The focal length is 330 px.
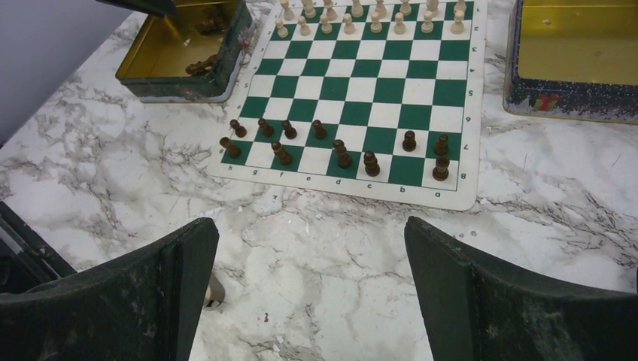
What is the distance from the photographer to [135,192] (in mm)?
455

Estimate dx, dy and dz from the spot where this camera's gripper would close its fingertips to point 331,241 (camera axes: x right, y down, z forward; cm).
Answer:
(1.7, 4.6, 21.2)

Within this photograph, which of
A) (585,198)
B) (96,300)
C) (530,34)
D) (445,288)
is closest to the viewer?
(96,300)

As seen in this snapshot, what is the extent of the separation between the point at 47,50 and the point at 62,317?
769 mm

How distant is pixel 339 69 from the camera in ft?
1.506

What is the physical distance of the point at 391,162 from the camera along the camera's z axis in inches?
15.07

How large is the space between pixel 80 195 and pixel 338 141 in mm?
398

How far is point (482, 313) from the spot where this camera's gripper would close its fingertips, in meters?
0.085

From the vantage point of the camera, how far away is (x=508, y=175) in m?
0.347

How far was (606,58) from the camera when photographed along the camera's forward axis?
0.376m

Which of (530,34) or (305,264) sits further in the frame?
(530,34)

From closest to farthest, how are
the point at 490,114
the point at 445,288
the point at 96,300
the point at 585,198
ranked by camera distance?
1. the point at 96,300
2. the point at 445,288
3. the point at 585,198
4. the point at 490,114

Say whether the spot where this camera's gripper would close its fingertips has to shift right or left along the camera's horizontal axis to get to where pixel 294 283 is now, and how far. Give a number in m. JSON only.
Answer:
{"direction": "left", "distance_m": 0.023}

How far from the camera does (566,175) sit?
33.3 centimetres

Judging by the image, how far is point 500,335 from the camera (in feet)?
0.229

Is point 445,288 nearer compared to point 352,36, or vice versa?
point 445,288

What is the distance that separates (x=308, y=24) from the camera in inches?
20.26

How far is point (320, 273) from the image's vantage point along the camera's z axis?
1.145 ft

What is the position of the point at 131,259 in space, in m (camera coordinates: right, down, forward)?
(-0.055, 0.022, 0.095)

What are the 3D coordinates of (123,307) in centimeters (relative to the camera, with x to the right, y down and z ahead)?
(-4.9, 3.1, 8.0)

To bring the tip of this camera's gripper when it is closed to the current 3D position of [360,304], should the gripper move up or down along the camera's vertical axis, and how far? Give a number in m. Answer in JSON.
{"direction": "down", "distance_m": 0.104}

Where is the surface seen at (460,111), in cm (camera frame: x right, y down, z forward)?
(16.7, -8.5, 38.9)

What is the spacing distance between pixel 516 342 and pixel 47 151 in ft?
2.252

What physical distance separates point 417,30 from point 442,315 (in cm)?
44.7

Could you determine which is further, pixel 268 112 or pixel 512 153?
pixel 268 112

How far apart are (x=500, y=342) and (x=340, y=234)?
29.3 centimetres

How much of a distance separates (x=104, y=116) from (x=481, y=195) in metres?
0.579
